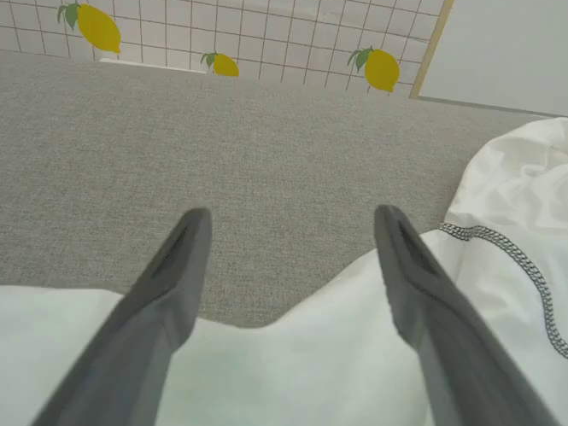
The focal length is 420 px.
Point (8, 313) from point (360, 377), distance? Answer in millimetres. Use a full sentence.
=> A straight line from point (8, 313) to point (360, 377) would be 143 mm long.
Can you tell how far point (106, 154) is from the camera? Answer in millimetres. Use a full sentence.
=> Measured from the camera, point (106, 154) is 253 mm away.
Of point (482, 338) and point (38, 104), which lies nearer to the camera? Use a full sentence.
=> Weighing point (482, 338) against point (38, 104) for camera distance, the nearer is point (482, 338).
Please estimate how far point (179, 377) lies from point (38, 104). Answer in millimetres. Use a full sentence.
=> From point (179, 377) to point (38, 104) it is 232 mm.
Point (558, 320) and point (8, 313): which one is nearer to the camera? Use a full sentence.
=> For point (558, 320) versus point (8, 313), closer to the camera is point (8, 313).
How far is it from point (106, 154) over to point (558, 320)? Answer in millimetres. Use a full sentence.
=> The segment joining point (106, 154) and point (558, 320) has a length of 258 mm.
Find the distance between point (360, 377) and the camera. Answer in millimetres. Use a full sentence.
=> The z-distance from the camera to point (360, 377) is 174 mm.
Estimate the distance between the camera and point (179, 377). Answer in millimetres. Use a full sentence.
=> Measured from the camera, point (179, 377) is 160 mm away.
